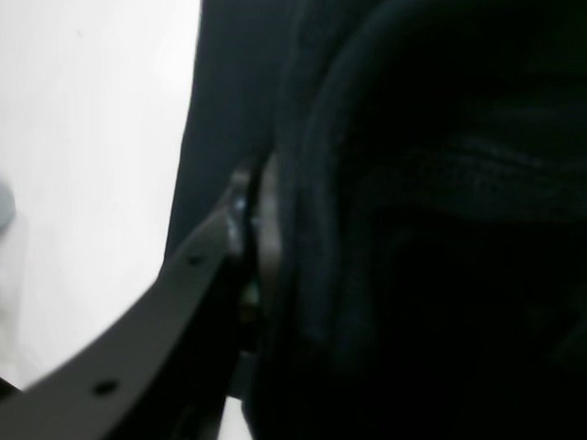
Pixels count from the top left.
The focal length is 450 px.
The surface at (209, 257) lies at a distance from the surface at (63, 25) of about 21.4 cm.
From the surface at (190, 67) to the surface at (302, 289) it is 14.6 cm.
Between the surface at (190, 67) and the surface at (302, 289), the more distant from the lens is the surface at (190, 67).
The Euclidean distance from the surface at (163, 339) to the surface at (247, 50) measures 14.5 cm.
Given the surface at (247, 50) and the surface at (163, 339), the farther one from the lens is the surface at (247, 50).
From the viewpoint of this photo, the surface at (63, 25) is 24.0 cm away.
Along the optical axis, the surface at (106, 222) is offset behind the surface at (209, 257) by 15.2 cm.
